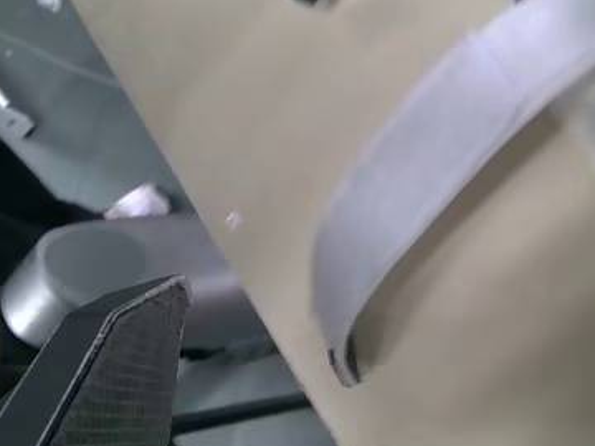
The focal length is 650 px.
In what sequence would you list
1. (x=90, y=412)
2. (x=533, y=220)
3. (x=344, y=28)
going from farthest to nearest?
(x=344, y=28) → (x=533, y=220) → (x=90, y=412)

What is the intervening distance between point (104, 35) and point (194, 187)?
0.091 meters

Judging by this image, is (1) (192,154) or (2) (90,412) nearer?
(2) (90,412)

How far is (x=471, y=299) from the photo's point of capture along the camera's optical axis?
157 millimetres

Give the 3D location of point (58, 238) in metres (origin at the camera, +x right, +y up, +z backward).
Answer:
(-0.142, -0.010, -0.401)

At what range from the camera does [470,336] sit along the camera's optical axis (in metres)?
0.154

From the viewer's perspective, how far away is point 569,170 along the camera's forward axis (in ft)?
0.498

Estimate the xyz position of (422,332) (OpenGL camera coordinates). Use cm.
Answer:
(3.1, -2.7, -15.7)

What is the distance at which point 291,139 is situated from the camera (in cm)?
21.2

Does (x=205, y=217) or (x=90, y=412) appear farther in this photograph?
(x=205, y=217)

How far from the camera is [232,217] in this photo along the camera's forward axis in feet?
0.696

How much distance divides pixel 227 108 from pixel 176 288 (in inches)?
5.28

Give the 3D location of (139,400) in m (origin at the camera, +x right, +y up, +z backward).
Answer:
(-0.020, -0.023, -0.084)

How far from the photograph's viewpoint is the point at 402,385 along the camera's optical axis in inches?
6.20

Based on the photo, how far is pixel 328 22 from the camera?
21.8 centimetres

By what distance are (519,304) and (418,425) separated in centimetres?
3.8

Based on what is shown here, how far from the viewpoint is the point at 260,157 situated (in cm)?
21.6

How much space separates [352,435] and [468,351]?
3.6 cm

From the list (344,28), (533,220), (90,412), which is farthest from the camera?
(344,28)

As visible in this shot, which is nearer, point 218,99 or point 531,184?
point 531,184

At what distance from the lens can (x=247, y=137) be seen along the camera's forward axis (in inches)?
8.72

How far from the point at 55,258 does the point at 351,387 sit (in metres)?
0.276
